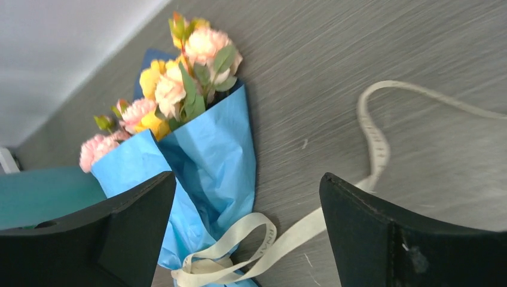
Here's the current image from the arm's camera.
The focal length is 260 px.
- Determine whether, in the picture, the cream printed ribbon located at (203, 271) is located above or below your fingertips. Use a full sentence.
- In the picture, the cream printed ribbon located at (203, 271) is below the fingertips.
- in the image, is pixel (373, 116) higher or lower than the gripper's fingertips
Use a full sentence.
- In the image, pixel (373, 116) appears higher than the gripper's fingertips.
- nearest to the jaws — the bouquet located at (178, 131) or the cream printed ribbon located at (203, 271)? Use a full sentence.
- The hand is nearer to either the bouquet located at (178, 131) or the cream printed ribbon located at (203, 271), and that one is the bouquet.
